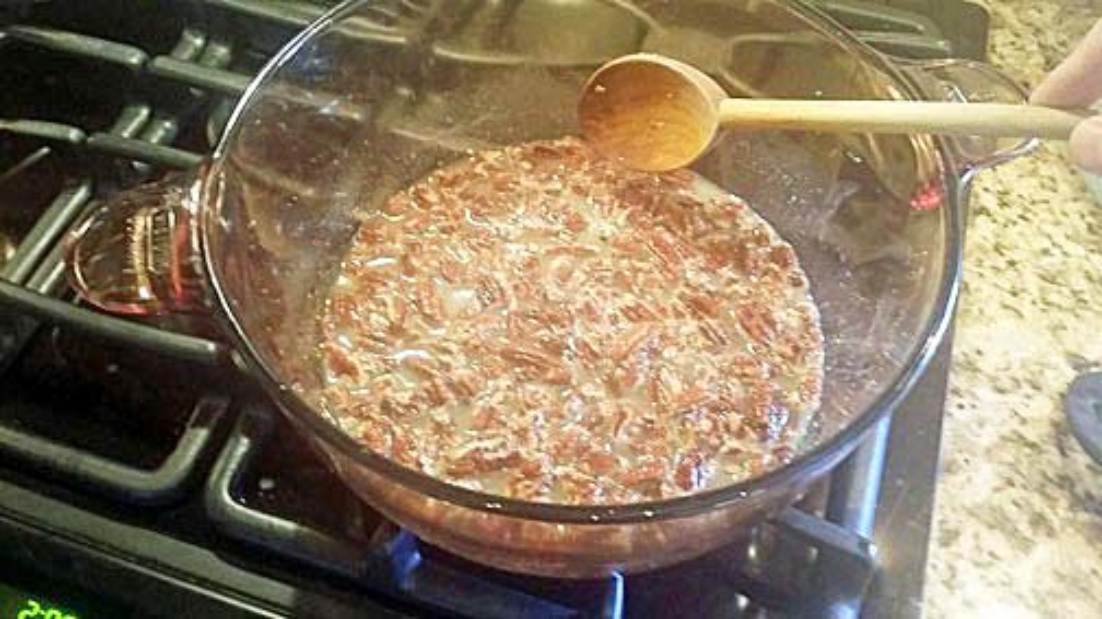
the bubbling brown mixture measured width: 19.4 cm
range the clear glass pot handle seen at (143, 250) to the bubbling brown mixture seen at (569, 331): 18.1 cm
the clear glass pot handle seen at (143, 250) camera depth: 77.8 cm
